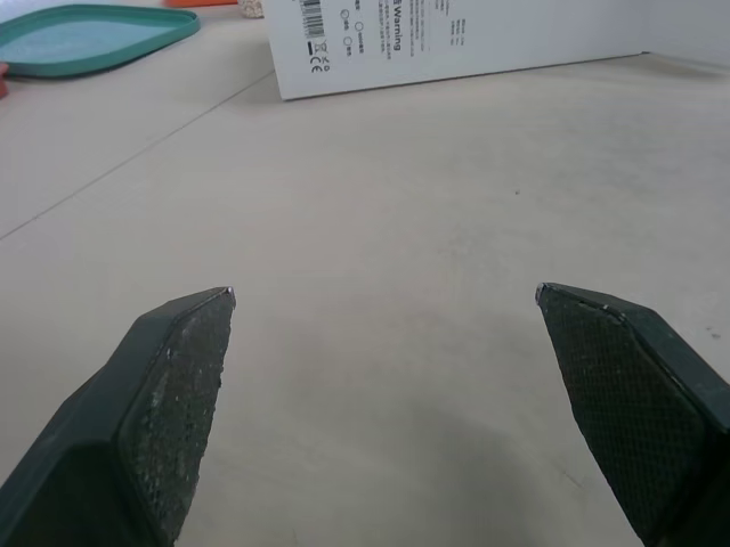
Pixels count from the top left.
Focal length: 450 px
depth to the point at (102, 64)	37.8 cm.
the point at (672, 460) observed depth	6.2 cm.
depth of the point at (608, 381)	7.6 cm.
